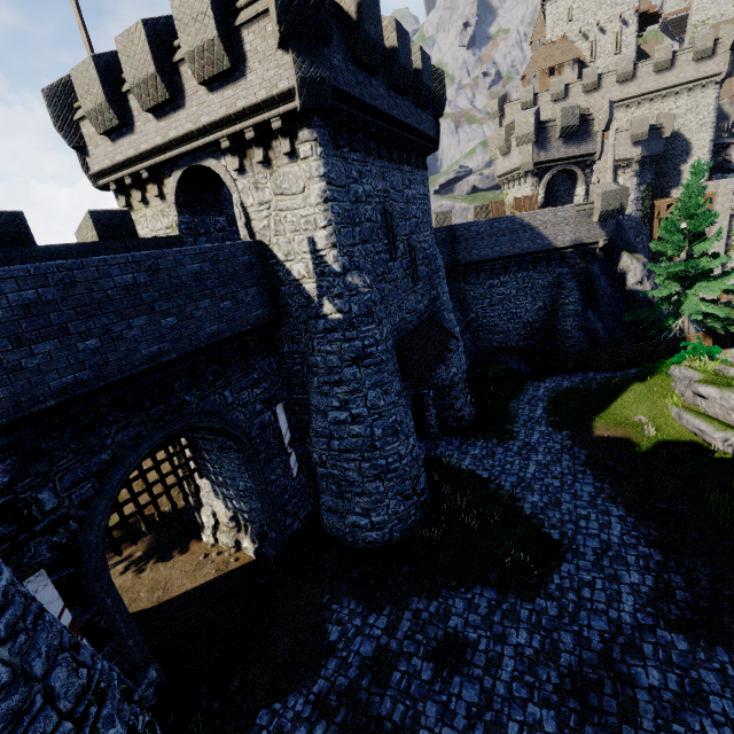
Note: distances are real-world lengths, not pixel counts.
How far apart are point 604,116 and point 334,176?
26221 mm

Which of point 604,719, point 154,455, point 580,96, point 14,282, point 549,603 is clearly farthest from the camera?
point 580,96

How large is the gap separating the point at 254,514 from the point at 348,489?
3715mm

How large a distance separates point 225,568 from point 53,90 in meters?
18.2

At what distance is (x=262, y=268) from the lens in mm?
12031

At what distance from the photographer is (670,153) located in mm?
38031

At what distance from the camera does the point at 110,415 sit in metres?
8.51

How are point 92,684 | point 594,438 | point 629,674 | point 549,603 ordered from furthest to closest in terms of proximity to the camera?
point 594,438
point 549,603
point 629,674
point 92,684

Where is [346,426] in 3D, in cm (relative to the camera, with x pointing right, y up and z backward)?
(-68, -200, -1240)

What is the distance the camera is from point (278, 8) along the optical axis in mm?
8383

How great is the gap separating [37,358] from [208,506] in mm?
9945

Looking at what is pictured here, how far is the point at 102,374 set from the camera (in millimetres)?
7906

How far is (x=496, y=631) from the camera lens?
9.95 metres

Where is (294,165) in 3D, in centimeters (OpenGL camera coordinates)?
(-211, 582, -1061)

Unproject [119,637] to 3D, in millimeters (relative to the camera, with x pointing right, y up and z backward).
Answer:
(-5803, -6342, -8617)

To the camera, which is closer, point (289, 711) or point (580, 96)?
point (289, 711)

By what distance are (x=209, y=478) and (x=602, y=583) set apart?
13526 mm

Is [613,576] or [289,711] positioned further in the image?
[613,576]

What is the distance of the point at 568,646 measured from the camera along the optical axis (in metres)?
9.33

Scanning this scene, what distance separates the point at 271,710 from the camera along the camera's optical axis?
9.07m

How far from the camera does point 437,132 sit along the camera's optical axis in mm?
17406

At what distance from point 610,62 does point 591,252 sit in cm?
3960

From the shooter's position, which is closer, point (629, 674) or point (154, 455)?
point (629, 674)
